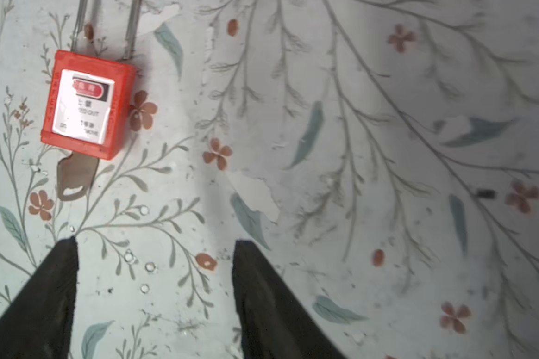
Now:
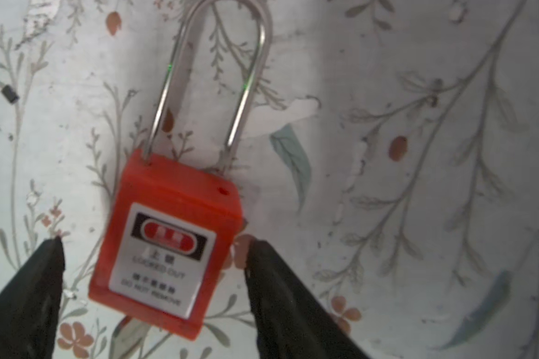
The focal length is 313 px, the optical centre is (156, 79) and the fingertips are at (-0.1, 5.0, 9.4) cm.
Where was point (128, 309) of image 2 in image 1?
[66, 144]
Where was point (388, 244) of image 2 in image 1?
[239, 95]
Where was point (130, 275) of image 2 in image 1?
[65, 120]
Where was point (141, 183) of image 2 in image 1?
[66, 56]
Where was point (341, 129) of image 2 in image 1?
[195, 20]
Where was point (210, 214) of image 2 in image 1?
[109, 68]
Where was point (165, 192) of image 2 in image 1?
[81, 59]
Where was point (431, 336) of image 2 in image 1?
[281, 158]
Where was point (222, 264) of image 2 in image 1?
[127, 114]
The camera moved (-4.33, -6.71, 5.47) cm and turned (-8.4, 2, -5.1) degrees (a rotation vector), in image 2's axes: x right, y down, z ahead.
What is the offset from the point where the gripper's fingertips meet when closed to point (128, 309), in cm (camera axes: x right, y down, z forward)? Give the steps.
In image 1: (66, 144)
Lens distortion: small
Corrected for the turn = (66, 144) rotated by (8.4, -2, 5.1) degrees = (52, 89)
Parallax in y = 89 − 309 = -220 px
Pixels from centre = 89 − 79 = 10 px
Depth = (focal length × move down − pixels from centre × move ahead) / parallax = (313 × (-6.71) − 10 × 5.47) / (-220) = (-2100.23 − 54.7) / (-220) = -2154.93 / (-220) = 9.8 cm
Right of the camera ≈ -0.9 cm
Down from the camera ≈ 6.8 cm
From the fingertips = (right, down, depth) − fingertips = (-0.9, 6.8, 9.8) − (-0.1, 5.0, 9.4) = (-0.8, 1.8, 0.4) cm
If I closed now, would that point be between the fingertips? maybe
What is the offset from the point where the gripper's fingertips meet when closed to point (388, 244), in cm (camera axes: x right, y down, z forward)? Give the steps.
In image 1: (239, 95)
Lens distortion: small
Corrected for the turn = (239, 95) rotated by (8.4, -2, 5.1) degrees = (228, 56)
Parallax in y = 56 − 244 = -188 px
Pixels from centre = 56 − 79 = -23 px
Depth = (focal length × move down − pixels from centre × move ahead) / parallax = (313 × (-6.71) − (-23) × 5.47) / (-188) = (-2100.23 − (-125.81)) / (-188) = -1974.42 / (-188) = 10.5 cm
Right of the camera ≈ 7.8 cm
Down from the camera ≈ 5.2 cm
From the fingertips = (right, down, depth) − fingertips = (7.8, 5.2, 10.5) − (-0.1, 5.0, 9.4) = (7.9, 0.2, 1.1) cm
If I closed now, would that point be between the fingertips? no
